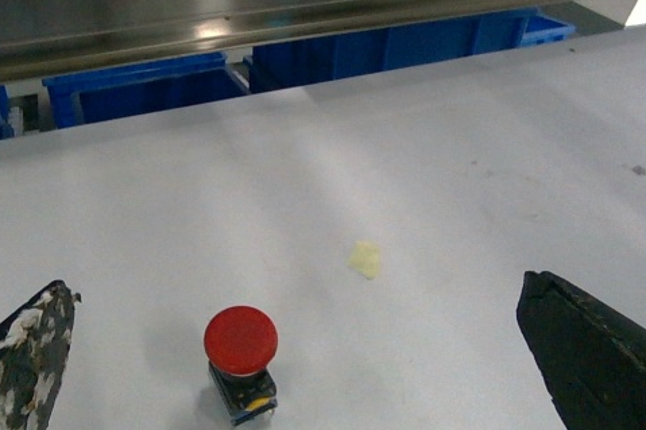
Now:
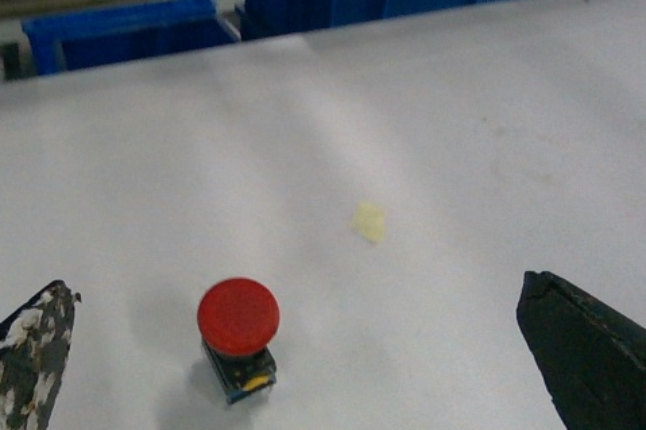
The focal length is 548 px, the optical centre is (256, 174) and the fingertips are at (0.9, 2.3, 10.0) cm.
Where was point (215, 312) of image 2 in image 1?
[220, 336]
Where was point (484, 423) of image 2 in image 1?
out of view
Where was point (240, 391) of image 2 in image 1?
[244, 412]
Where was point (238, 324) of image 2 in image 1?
[240, 347]
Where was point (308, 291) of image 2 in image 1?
[307, 322]
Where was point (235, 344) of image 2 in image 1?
[237, 365]
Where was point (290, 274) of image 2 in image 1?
[291, 306]
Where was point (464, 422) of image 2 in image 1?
out of view
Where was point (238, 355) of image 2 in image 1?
[240, 375]
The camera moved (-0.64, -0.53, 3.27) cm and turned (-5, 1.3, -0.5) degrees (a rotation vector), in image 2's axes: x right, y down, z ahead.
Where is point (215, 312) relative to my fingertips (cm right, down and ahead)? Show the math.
Match in image 1: (220, 336)
Lens distortion: small
Without the rotation = (220, 336) rotated by (5, -1.3, 0.5) degrees = (207, 285)
Parallax in y = 285 - 312 = -27 px
Pixels from centre = 285 - 174 = 111 px
Depth = (focal length * move down - pixels from centre * move ahead) / parallax = (548 * (-0.53) - 111 * 3.27) / (-27) = (-290.44 - 362.97) / (-27) = -653.41 / (-27) = 24.2 cm
Right of the camera = (x - centre x) * depth / focal length = (215 - 256) * 24.2 / 548 = -1.8 cm
Down from the camera = (y - centre y) * depth / focal length = (312 - 174) * 24.2 / 548 = 6.1 cm
Offset = (right, down, depth) - fingertips = (-1.8, 6.1, 24.2) - (0.9, 2.3, 10.0) = (-2.7, 3.8, 14.2) cm
Between the fingers? no
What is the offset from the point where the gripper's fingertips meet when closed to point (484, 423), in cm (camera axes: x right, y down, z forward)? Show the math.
Match in image 1: out of view, so can't triangulate
Depth: about 29.1 cm
Right of the camera: about 12.2 cm
Down from the camera: about 13.4 cm
Offset = (right, down, depth) - fingertips = (12.2, 13.4, 29.1) - (0.9, 2.3, 10.0) = (11.3, 11.1, 19.1) cm
Between the fingers? no
